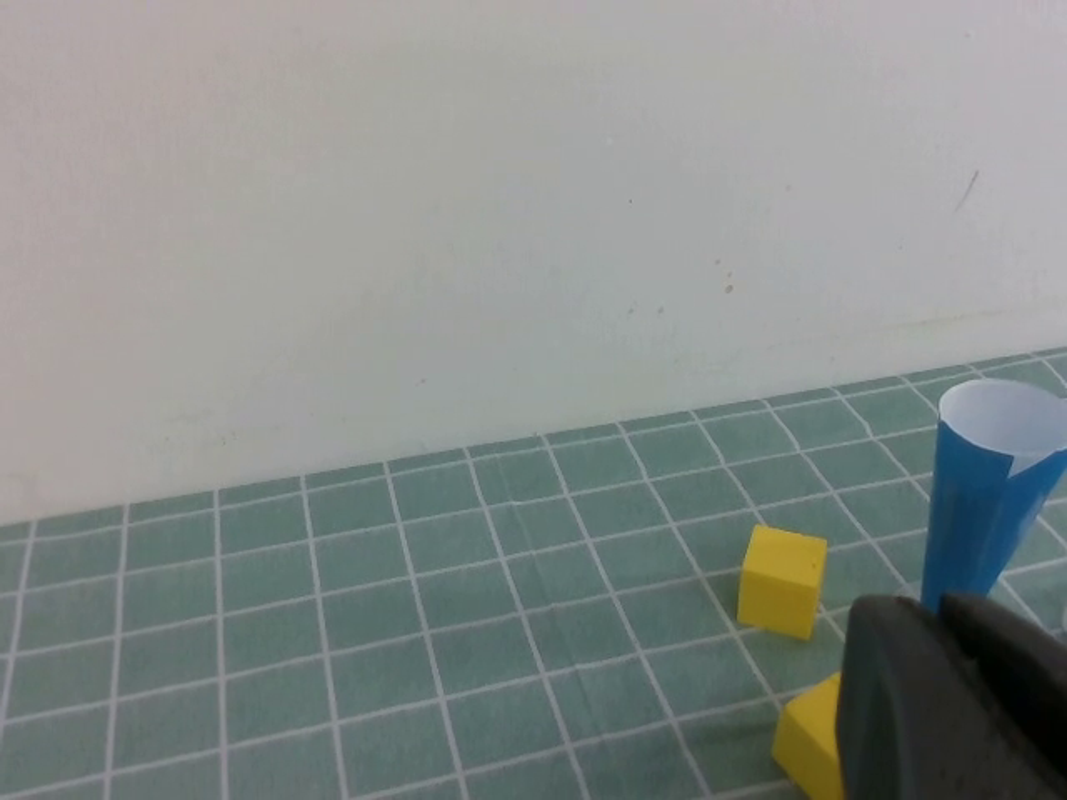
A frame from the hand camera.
in the image, relative to the yellow block near [806, 740], is the light blue cup near [1002, 429] left or right? Right
Relative to the photo, should the yellow block near [806, 740] be pushed down or up so it arrives at the light blue cup near [1002, 429]? Up
The light blue cup near [1002, 429] doesn't move. Which way, right or left, does the yellow cube near [784, 567] need to travel in the image to reach it? Right
Does the width of the yellow cube near [784, 567] exceed 20 millimeters? Write 1 for yes and 0 for no. 1
Which direction in the image, down or up, should the yellow cube near [784, 567] be moved toward the yellow block near [806, 740]? Down
